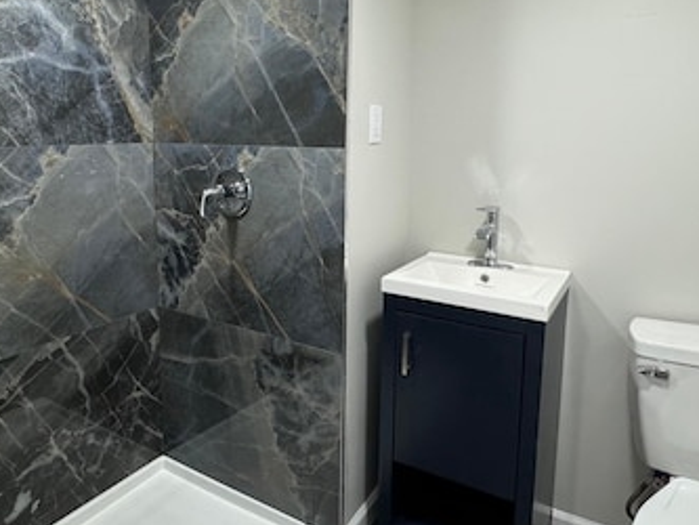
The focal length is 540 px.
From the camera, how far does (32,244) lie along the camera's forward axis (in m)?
1.78

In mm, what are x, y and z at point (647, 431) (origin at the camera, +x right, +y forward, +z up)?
(849, 1575, -468)

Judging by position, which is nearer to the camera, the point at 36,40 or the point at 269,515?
the point at 36,40

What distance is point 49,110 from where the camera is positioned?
5.74 feet

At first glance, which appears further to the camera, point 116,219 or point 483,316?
point 116,219

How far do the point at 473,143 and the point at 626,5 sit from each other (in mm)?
639

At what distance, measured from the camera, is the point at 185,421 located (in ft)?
7.51

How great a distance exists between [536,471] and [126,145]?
70.2 inches

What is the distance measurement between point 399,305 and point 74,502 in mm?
1433

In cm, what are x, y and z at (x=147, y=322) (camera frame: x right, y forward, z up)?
(-82, 222, -23)

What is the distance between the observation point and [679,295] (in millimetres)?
1674

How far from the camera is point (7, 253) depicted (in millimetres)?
1716

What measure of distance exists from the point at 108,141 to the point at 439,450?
1.57 meters

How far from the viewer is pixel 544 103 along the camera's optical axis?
5.76 feet

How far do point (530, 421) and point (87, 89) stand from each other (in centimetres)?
181

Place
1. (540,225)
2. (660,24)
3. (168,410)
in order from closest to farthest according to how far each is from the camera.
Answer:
(660,24) → (540,225) → (168,410)

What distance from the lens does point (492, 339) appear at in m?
1.58

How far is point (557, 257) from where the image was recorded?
1.84m

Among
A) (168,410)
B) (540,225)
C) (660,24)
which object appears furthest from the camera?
(168,410)

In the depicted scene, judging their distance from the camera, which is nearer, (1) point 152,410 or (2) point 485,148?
(2) point 485,148

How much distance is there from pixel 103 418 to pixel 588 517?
1.80m

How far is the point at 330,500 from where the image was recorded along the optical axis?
1.95m

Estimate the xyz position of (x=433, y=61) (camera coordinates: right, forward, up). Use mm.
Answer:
(312, 1915, 753)
